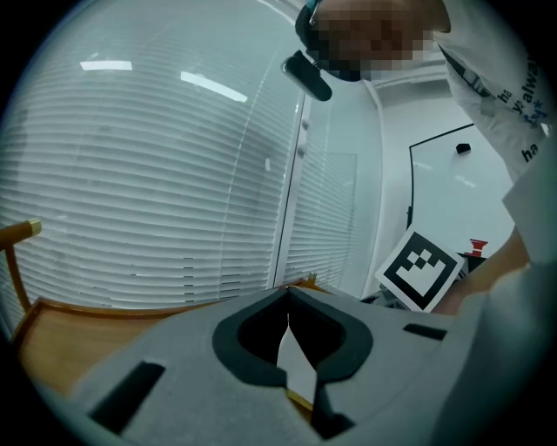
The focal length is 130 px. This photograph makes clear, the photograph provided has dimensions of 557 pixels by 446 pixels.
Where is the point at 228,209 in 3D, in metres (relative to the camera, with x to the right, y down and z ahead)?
(-0.123, -0.033, 0.289)

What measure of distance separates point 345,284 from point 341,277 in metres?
0.132

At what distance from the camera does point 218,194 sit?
0.269m

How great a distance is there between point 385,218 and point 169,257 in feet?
4.953

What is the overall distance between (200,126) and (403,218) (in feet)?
5.008

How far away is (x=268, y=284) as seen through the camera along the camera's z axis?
38.3 centimetres

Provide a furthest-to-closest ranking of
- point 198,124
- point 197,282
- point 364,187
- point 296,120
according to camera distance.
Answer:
point 364,187, point 296,120, point 197,282, point 198,124

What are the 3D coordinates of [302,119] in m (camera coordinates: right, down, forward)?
(0.070, -0.351, 0.371)

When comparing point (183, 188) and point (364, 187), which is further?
point (364, 187)

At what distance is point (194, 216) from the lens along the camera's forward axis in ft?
0.804

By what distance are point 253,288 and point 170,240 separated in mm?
254

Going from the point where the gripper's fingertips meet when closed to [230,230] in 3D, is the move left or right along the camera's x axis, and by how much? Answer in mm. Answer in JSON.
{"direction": "left", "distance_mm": 130}

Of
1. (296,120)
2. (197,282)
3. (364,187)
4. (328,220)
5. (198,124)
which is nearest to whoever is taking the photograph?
(198,124)

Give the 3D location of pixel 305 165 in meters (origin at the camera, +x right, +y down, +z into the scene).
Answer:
(0.078, -0.194, 0.414)

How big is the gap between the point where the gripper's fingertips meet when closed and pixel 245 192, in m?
0.255

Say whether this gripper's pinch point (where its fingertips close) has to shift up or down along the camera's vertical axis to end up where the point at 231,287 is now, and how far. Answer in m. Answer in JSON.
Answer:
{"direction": "down", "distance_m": 0.116}

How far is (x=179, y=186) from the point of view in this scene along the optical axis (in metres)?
0.218

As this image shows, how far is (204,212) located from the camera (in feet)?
0.844

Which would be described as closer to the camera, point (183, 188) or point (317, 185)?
point (183, 188)

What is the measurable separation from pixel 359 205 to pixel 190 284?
0.871 metres

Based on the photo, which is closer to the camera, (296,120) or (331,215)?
(296,120)

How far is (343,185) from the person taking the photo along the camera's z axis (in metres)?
0.578

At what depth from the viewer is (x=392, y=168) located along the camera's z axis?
3.487ft

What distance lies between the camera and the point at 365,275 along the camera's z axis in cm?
104.1

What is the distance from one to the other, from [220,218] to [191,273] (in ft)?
0.468

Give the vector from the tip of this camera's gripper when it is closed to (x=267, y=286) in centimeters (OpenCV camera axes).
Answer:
(-5.2, 14.0, 27.3)

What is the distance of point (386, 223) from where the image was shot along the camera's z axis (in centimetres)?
106.2
